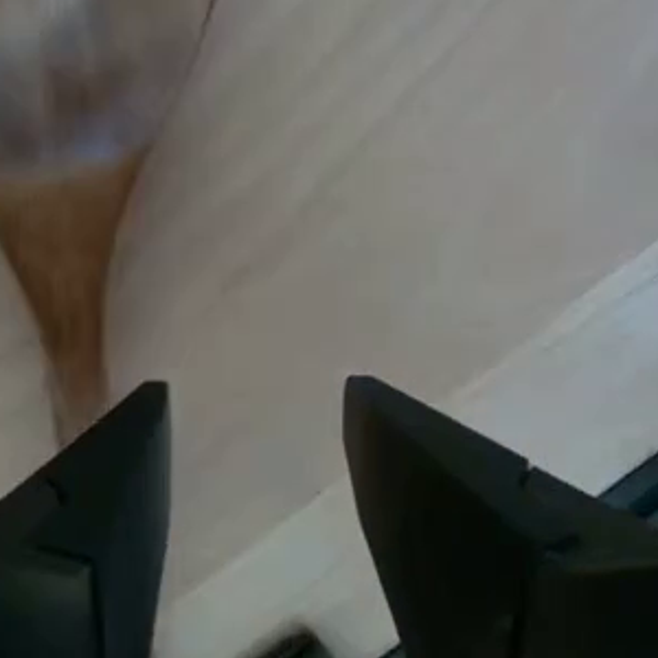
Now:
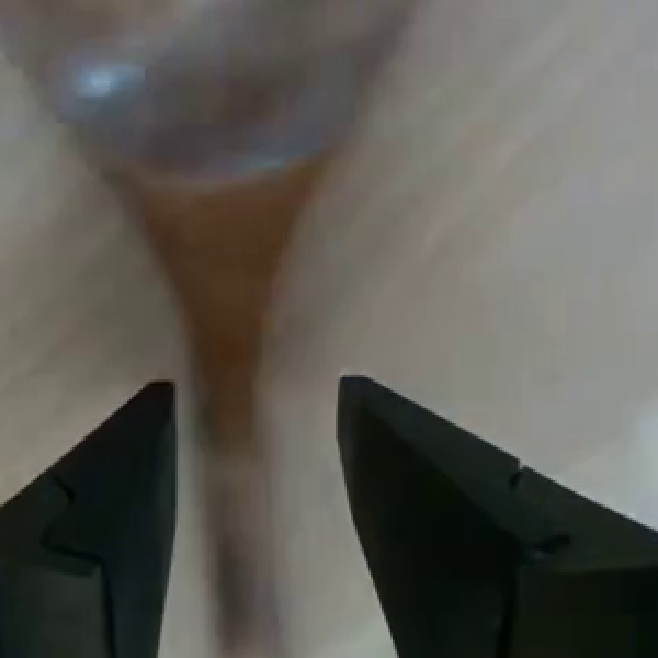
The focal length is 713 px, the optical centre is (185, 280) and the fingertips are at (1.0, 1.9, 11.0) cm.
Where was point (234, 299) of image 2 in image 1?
[69, 284]
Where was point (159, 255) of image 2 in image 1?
out of view
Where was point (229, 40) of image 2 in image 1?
[49, 54]
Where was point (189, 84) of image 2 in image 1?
[16, 92]
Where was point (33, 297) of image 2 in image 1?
out of view
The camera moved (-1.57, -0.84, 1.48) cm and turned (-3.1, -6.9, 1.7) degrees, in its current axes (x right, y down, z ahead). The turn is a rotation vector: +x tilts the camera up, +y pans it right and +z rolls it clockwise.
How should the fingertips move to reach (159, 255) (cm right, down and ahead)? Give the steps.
Same point in image 1: out of view, so can't triangulate
Depth by eye ≈ 11.1 cm
Right of the camera = (x − centre x) × depth / focal length = (159 − 185) × 11.1 / 713 = -0.4 cm
Down from the camera = (y − centre y) × depth / focal length = (255 − 280) × 11.1 / 713 = -0.4 cm
From the fingertips = (right, down, depth) − fingertips = (-0.4, -0.4, 11.1) − (1.0, 1.9, 11.0) = (-1.4, -2.3, 0.1) cm
Would closing now pinch that exact spot? no
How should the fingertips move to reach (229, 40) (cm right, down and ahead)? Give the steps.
Same point in image 1: (49, 54)
Lens distortion: small
Without the rotation = (49, 54) rotated by (3.1, 6.9, -1.7) degrees = (128, 18)
Shift in x = 128 − 229 = -101 px
Pixels from centre = 128 − 185 = -57 px
Depth = (focal length × move right − pixels from centre × move ahead) / shift = (713 × (-1.57) − (-57) × 1.48) / (-101) = (-1119.41 − (-84.36)) / (-101) = -1035.05 / (-101) = 10.2 cm
Right of the camera = (x − centre x) × depth / focal length = (229 − 185) × 10.2 / 713 = 0.6 cm
Down from the camera = (y − centre y) × depth / focal length = (40 − 280) × 10.2 / 713 = -3.4 cm
From the fingertips = (right, down, depth) − fingertips = (0.6, -3.4, 10.2) − (1.0, 1.9, 11.0) = (-0.4, -5.3, -0.8) cm
Would closing now pinch that exact spot? no
